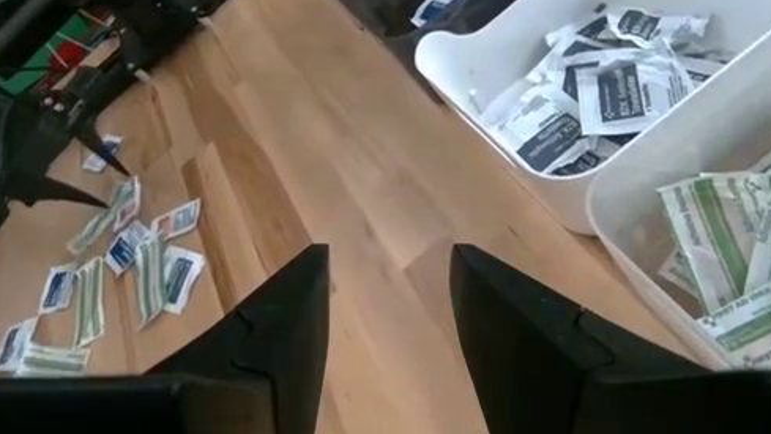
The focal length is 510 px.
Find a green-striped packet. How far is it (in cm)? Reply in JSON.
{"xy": [708, 201], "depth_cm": 21.7}
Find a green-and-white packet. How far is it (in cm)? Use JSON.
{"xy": [746, 325], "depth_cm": 19.9}
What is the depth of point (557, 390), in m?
0.062
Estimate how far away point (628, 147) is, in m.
0.204
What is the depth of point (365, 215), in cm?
36.1
